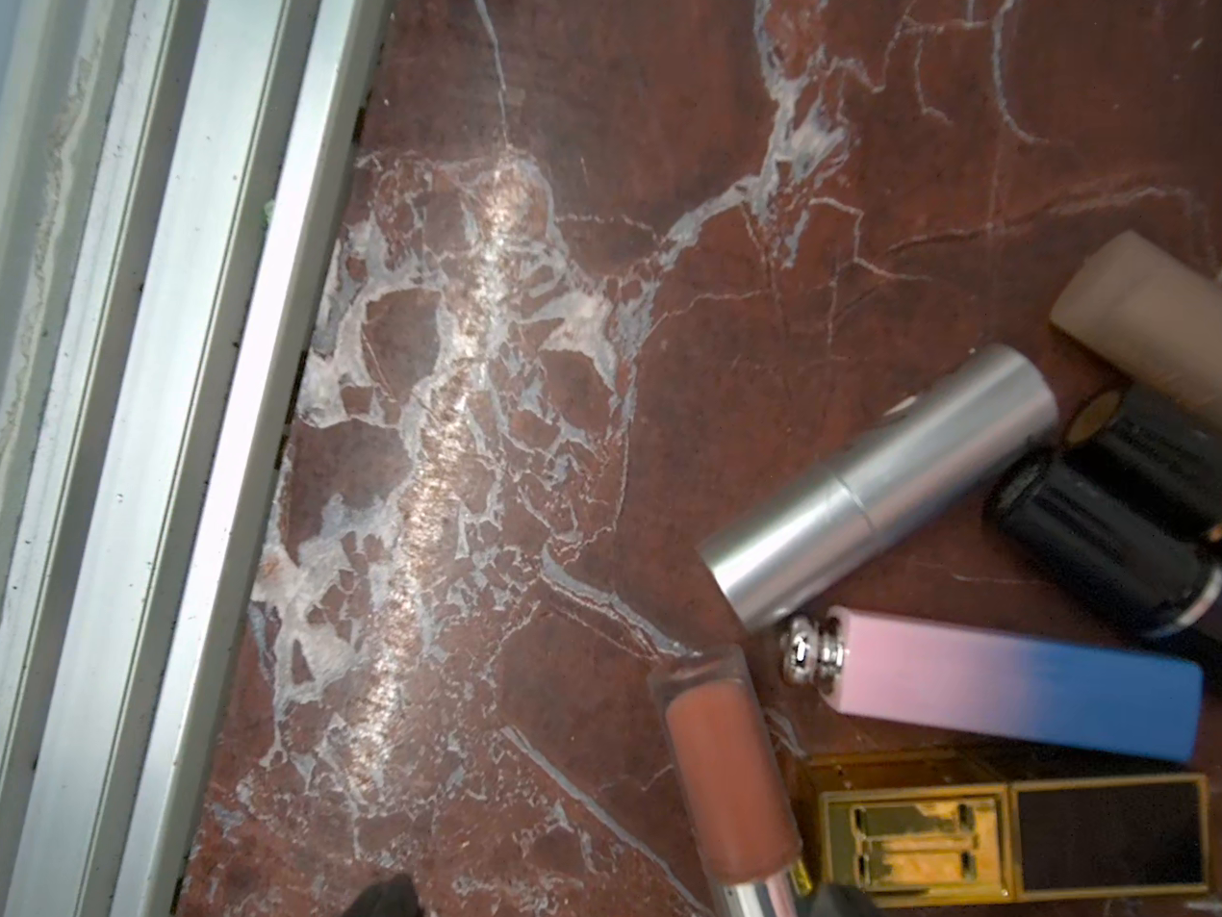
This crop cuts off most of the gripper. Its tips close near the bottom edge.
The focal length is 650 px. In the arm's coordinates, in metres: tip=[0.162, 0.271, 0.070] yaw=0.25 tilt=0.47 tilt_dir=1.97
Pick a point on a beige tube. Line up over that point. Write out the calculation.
Beige tube: at (1138, 307)
Going straight down, the gripper lands at: (630, 759)
Error right in the image ≈ 0.103 m
Error up in the image ≈ 0.096 m
Image right, in the arm's axes = (cos(yaw), sin(yaw)) = (cos(0.25), sin(0.25)) = (0.969, 0.247)
Image up, in the arm's axes = (-sin(yaw), cos(yaw)) = (-0.247, 0.969)
Move = error right × image right + error up × image up = 0.103 × (0.969, 0.247) + 0.096 × (-0.247, 0.969) = (0.076, 0.118) m
Target = tip + move = (0.162, 0.271) + (0.076, 0.118) = (0.238, 0.389) m
Length of the move = √(0.076² + 0.118²) = 0.140 m
Already lined up (within 0.02 m)? 0.140 ≥ 0.02, so no
